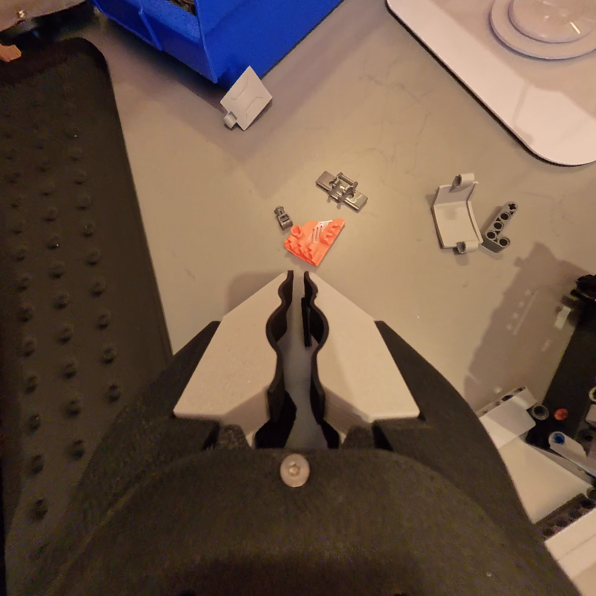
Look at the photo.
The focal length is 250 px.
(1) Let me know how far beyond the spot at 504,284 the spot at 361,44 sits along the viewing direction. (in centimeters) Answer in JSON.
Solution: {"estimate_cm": 5.7}
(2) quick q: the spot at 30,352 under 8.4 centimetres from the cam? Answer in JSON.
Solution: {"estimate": false}
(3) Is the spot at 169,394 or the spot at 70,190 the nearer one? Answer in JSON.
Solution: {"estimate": "spot at 169,394"}
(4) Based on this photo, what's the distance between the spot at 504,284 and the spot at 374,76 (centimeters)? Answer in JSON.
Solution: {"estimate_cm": 19.0}
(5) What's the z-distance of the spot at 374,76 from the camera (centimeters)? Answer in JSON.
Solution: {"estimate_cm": 20.3}
